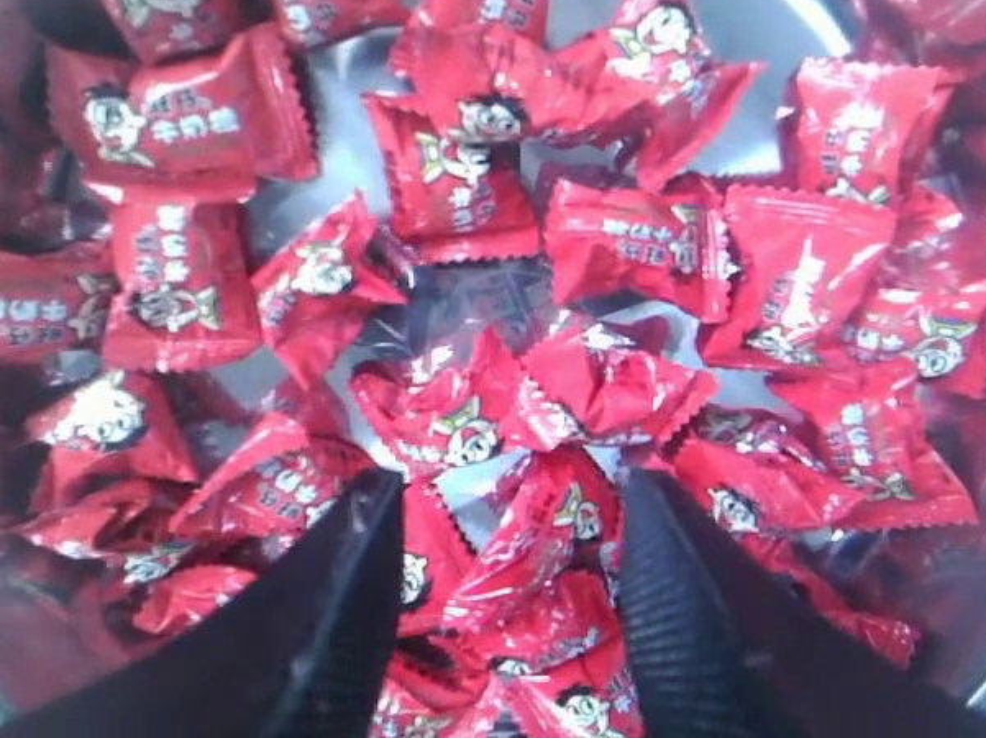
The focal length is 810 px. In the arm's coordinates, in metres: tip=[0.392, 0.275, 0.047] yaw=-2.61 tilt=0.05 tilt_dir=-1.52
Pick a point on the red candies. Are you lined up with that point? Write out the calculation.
Red candies: pixel (630, 240)
Going straight down, the gripper lands at: (512, 404)
Error right in the image ~ 0.021 m
Error up in the image ~ 0.034 m
Image right, in the arm's axes = (cos(yaw), sin(yaw)) = (cos(-2.61), sin(-2.61)) = (-0.862, -0.507)
Image up, in the arm's axes = (-sin(yaw), cos(yaw)) = (0.507, -0.862)
Move = error right * image right + error up * image up = 0.021 * (-0.862, -0.507) + 0.034 * (0.507, -0.862) = (-0.001, -0.040) m
Target = tip + move = (0.392, 0.275) + (-0.001, -0.040) = (0.391, 0.235) m
Length of the move = sqrt((-0.001)**2 + (-0.040)**2) = 0.040 m
Lined up (within 0.02 m)? 0.040 >= 0.02, so no
